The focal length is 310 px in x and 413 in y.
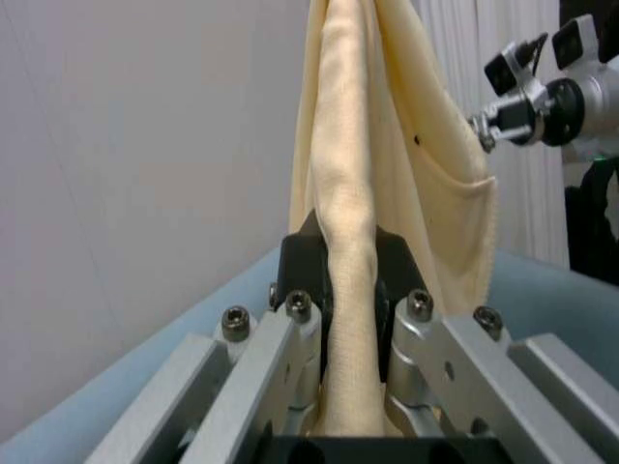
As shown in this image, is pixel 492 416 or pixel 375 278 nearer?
pixel 492 416

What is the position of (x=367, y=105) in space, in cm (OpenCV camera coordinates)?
(2.7, -4.3, 13.6)

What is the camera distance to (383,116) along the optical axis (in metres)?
0.159

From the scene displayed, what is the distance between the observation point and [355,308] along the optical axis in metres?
0.104

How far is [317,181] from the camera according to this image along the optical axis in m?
0.130

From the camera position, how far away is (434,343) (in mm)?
84

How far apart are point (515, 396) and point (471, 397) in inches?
0.42

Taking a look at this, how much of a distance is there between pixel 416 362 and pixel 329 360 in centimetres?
2.7

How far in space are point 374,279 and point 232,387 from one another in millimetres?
61

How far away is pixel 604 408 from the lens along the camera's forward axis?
0.203ft

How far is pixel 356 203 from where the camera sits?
118 mm

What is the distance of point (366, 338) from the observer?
10.1 cm

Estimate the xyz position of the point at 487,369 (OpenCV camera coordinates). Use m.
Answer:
(0.040, 0.022, 0.068)

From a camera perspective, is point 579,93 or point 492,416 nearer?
point 492,416

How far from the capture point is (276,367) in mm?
74

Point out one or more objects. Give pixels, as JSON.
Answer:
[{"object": "garment", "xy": [406, 156]}]

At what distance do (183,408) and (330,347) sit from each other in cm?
4.8

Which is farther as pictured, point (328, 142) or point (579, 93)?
point (579, 93)
